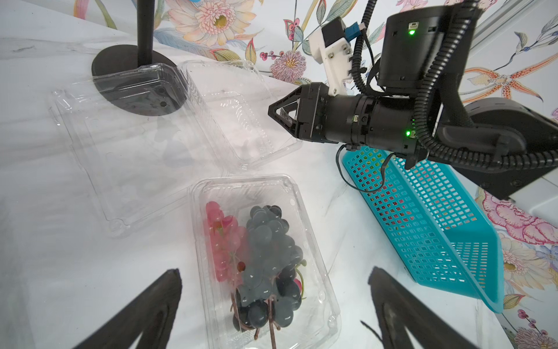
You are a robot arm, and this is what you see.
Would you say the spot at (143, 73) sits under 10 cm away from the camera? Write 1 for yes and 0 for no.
0
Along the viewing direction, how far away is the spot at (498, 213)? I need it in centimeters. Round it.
Roughly 52 cm.
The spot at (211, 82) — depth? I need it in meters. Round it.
Roughly 0.35 m.
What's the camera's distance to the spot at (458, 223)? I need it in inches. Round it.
Roughly 19 in.
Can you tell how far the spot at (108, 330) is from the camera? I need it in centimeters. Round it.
Roughly 6 cm.
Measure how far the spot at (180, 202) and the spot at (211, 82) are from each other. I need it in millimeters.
Roughly 216 mm.
